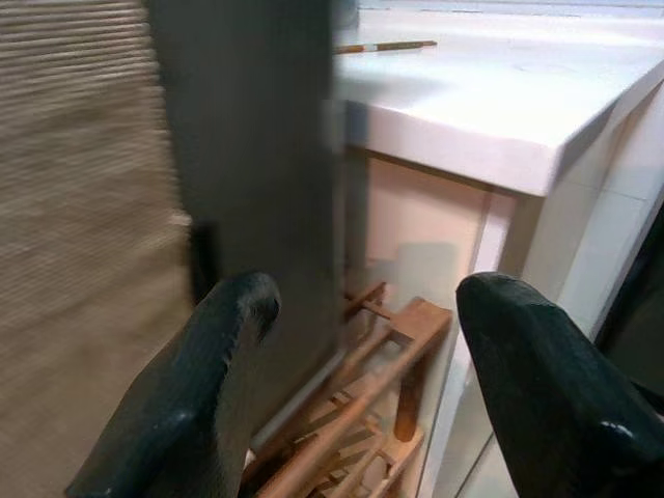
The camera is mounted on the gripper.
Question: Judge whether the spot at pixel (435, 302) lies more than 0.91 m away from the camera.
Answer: no

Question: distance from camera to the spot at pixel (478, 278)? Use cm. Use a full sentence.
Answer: Looking through the camera, the spot at pixel (478, 278) is about 10 cm away.

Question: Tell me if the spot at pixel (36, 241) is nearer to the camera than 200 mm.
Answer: yes

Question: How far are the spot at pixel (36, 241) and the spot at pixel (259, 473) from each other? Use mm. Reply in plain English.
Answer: Straight-line distance, the spot at pixel (36, 241) to the spot at pixel (259, 473): 194 mm.

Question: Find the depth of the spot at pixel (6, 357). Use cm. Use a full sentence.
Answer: The depth of the spot at pixel (6, 357) is 11 cm.

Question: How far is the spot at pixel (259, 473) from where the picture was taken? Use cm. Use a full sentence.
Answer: The spot at pixel (259, 473) is at a depth of 24 cm.

